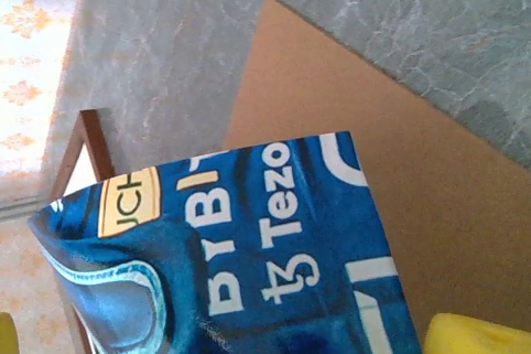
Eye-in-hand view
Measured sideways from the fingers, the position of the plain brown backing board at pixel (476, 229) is 3 inches to the right.
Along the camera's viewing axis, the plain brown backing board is 5 inches out.
